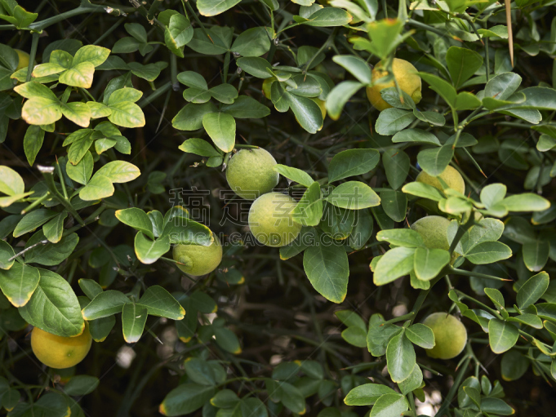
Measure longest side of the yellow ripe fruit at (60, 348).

1.6 in

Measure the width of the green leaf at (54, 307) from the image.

1.4 in

